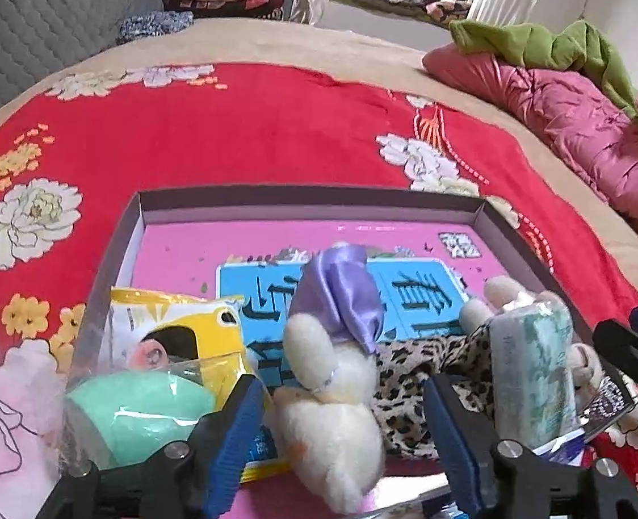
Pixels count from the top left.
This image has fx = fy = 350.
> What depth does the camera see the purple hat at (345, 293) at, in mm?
125 mm, roughly.
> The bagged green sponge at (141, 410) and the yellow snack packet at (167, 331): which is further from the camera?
The more distant is the yellow snack packet.
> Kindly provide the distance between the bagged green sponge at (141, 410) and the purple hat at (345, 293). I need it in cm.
It comes to 8.4 cm.
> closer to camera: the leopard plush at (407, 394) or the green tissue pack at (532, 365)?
Closer: the green tissue pack
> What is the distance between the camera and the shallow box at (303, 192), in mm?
Approximately 266 mm.
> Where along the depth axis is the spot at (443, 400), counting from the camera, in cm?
The depth is 9.5 cm.
